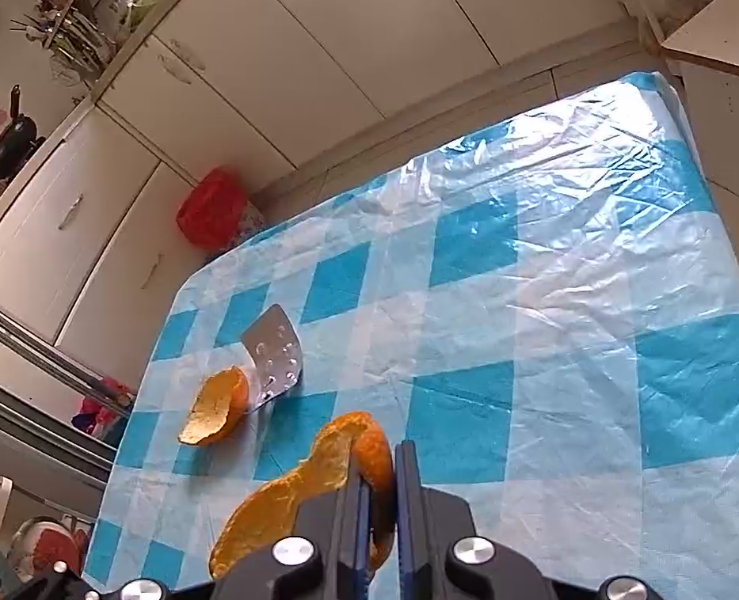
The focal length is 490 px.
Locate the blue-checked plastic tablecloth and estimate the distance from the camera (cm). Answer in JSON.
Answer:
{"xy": [582, 362], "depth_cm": 18.6}

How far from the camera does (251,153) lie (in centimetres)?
151.3

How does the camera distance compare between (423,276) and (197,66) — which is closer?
(423,276)

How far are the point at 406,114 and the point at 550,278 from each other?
120.7 centimetres

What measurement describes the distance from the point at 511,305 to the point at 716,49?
544 millimetres

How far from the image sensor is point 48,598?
6.89 inches

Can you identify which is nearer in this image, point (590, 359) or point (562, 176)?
point (590, 359)

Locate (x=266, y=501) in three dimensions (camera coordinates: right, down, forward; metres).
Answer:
(-0.030, 0.057, 0.129)

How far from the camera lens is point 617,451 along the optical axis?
0.508ft

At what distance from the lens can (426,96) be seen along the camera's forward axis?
49.34 inches

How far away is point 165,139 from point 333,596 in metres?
1.698

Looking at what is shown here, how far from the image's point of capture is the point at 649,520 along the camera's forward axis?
13.2 centimetres

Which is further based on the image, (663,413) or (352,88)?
(352,88)

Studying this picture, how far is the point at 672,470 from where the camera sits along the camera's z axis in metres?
0.136

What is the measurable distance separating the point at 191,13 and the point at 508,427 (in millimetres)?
1374

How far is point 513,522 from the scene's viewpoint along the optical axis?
16.6 cm

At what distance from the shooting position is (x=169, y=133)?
1474mm

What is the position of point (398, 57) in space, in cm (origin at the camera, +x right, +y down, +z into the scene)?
(7.0, -63.7, 116.6)
